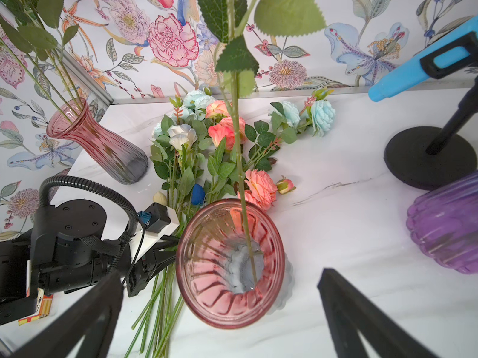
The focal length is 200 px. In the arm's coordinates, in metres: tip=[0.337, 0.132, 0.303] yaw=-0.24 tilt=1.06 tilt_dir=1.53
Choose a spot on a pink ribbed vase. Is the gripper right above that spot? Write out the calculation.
Pink ribbed vase: at (230, 310)
Where the gripper would land: (256, 295)
Offset right in the picture: about -0.022 m
Offset up in the picture: about -0.011 m
Picture right, in the arm's axes = (cos(yaw), sin(yaw)) = (cos(-0.24), sin(-0.24)) = (0.971, -0.238)
Picture up, in the arm's axes = (-sin(yaw), cos(yaw)) = (0.238, 0.971)
Move = offset right * picture right + offset up * picture up = -0.022 * (0.971, -0.238) + (-0.011) * (0.238, 0.971) = (-0.024, -0.005) m
New position = tip + move = (0.337, 0.132) + (-0.024, -0.005) = (0.313, 0.127) m
Length of the move = sqrt((-0.024)^2 + (-0.005)^2) = 0.025 m
Lined up (within 0.02 m)? 0.025 >= 0.02, so no
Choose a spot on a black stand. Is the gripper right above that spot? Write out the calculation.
Black stand: at (430, 154)
Where the gripper would land: (256, 295)
Offset right in the picture: about 0.273 m
Offset up in the picture: about 0.192 m
Picture right, in the arm's axes = (cos(yaw), sin(yaw)) = (cos(-0.24), sin(-0.24)) = (0.971, -0.238)
Picture up, in the arm's axes = (-sin(yaw), cos(yaw)) = (0.238, 0.971)
Move = offset right * picture right + offset up * picture up = 0.273 * (0.971, -0.238) + 0.192 * (0.238, 0.971) = (0.311, 0.121) m
New position = tip + move = (0.337, 0.132) + (0.311, 0.121) = (0.648, 0.253) m
Length of the move = sqrt(0.311^2 + 0.121^2) = 0.334 m
Lined up (within 0.02 m)? 0.334 >= 0.02, so no
